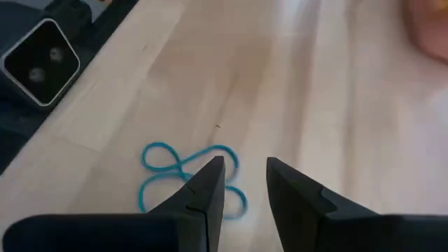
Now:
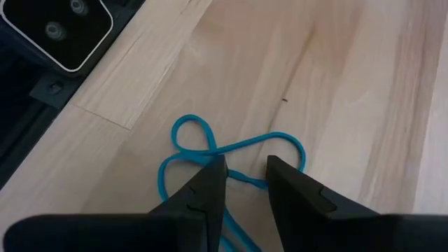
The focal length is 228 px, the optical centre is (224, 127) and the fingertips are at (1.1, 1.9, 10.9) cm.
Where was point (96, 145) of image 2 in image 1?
[70, 165]
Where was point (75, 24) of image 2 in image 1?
[52, 69]
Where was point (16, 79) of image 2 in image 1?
out of view
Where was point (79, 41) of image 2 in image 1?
[52, 81]
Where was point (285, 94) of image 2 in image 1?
[218, 122]
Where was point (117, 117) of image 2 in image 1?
[87, 142]
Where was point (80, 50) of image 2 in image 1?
[51, 88]
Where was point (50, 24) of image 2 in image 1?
[34, 69]
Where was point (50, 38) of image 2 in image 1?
[32, 81]
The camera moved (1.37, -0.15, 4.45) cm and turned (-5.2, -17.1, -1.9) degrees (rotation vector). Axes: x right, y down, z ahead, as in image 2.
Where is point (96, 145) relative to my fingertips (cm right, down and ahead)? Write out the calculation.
In image 1: (70, 165)
Lens distortion: small
Corrected for the turn = (70, 165) rotated by (5.2, 17.1, 1.9) degrees = (155, 137)
Disparity in x = 155 - 96 = 59 px
Pixels from centre = 155 - 224 = -69 px
Depth = (focal length · move right - pixels from centre · move ahead) / disparity = (228 · 1.37 - (-69) · 4.45) / 59 = (312.36 - (-307.05)) / 59 = 619.41 / 59 = 10.5 cm
Right of the camera = (x - centre x) · depth / focal length = (96 - 224) · 10.5 / 228 = -5.9 cm
Down from the camera = (y - centre y) · depth / focal length = (145 - 127) · 10.5 / 228 = 0.8 cm
Offset = (right, down, depth) - fingertips = (-5.9, 0.8, 10.5) - (1.1, 1.9, 10.9) = (-7.0, -1.1, -0.4) cm
Is that point where the fingertips would close? no
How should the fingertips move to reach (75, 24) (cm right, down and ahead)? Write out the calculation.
In image 1: (52, 69)
Lens distortion: small
Corrected for the turn = (52, 69) rotated by (5.2, 17.1, 1.9) degrees = (140, 53)
Disparity in x = 140 - 75 = 65 px
Pixels from centre = 140 - 224 = -84 px
Depth = (focal length · move right - pixels from centre · move ahead) / disparity = (228 · 1.37 - (-84) · 4.45) / 65 = (312.36 - (-373.8)) / 65 = 686.16 / 65 = 10.6 cm
Right of the camera ≈ -7.1 cm
Down from the camera ≈ -4.9 cm
Offset = (right, down, depth) - fingertips = (-7.1, -4.9, 10.6) - (1.1, 1.9, 10.9) = (-8.2, -6.8, -0.3) cm
Is that point where the fingertips would close? no
